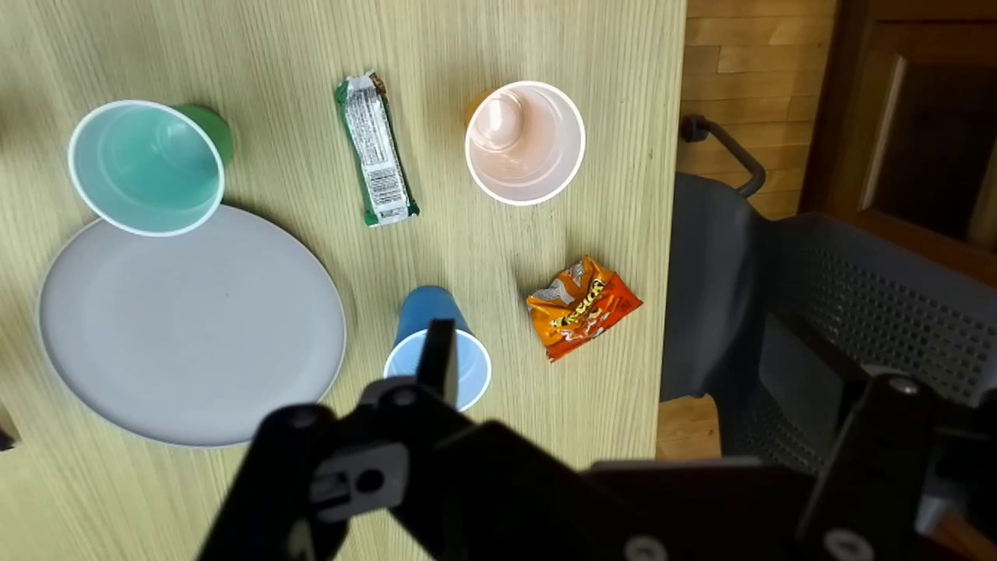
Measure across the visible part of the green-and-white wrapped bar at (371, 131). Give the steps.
True size: about 13.2 cm
Opposite edges: (358, 75), (393, 223)
Size in pixels = sqrt((393 - 358)^2 + (223 - 75)^2) = 152 px
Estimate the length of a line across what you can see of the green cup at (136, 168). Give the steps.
True size: about 11.7 cm
Opposite edges: (69, 168), (223, 168)
Size in pixels = 223 - 69 = 154 px
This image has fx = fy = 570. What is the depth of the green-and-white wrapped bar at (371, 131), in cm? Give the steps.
Depth = focal length * true size / size in pixels = 570 * 13.2 / 152 = 49.5 cm
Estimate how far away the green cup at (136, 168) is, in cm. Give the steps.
Depth = focal length * true size / size in pixels = 570 * 11.7 / 154 = 43.3 cm
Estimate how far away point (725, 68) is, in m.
1.310
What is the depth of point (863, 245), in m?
0.738
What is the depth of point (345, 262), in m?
0.566
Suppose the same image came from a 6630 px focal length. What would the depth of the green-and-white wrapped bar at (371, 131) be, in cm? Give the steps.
Depth = focal length * true size / size in pixels = 6630 * 13.2 / 152 = 575.8 cm
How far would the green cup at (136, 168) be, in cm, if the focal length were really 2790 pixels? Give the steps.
Depth = focal length * true size / size in pixels = 2790 * 11.7 / 154 = 212.0 cm
